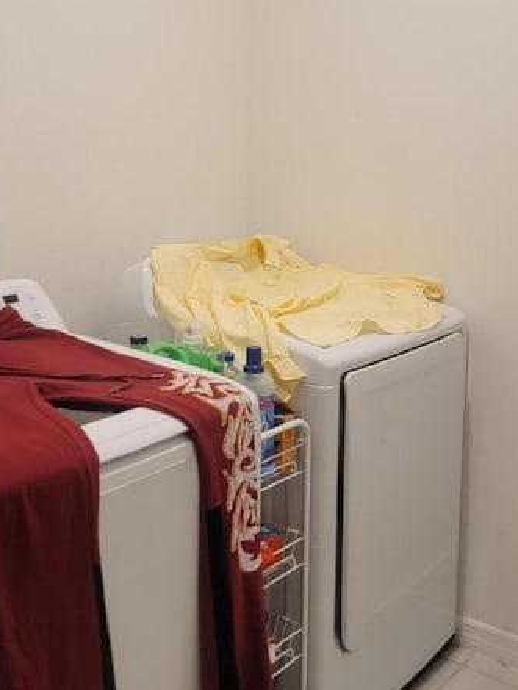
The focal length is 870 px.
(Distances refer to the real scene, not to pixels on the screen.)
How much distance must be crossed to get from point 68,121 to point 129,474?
3.71 ft

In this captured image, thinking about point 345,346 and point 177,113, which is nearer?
point 345,346

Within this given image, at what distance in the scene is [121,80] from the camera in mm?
2257

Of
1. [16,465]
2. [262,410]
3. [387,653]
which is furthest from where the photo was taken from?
[387,653]

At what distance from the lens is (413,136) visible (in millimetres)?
2357

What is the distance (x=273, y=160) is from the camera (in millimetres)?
2651

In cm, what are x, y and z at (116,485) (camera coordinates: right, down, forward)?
(-22, 21, 135)

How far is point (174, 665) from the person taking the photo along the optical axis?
154cm

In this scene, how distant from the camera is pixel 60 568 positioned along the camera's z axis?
4.18 feet

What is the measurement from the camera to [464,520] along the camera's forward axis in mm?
2509

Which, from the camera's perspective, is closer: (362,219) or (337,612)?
(337,612)

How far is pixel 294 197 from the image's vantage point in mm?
2627

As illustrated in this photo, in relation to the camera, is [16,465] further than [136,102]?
No

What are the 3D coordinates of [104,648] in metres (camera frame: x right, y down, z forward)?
(-0.23, 0.45, 1.35)

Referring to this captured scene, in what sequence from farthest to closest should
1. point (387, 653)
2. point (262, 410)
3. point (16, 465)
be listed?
point (387, 653) → point (262, 410) → point (16, 465)

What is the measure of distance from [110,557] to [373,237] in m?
1.41

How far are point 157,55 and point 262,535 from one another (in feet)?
4.29

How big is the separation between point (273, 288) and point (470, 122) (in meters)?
0.68

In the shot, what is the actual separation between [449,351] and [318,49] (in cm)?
97

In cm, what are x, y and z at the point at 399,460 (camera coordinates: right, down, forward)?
(34, 27, 212)

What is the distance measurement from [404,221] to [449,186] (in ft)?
0.55

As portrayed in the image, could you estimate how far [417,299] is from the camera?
89.5 inches

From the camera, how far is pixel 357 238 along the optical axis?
8.29ft
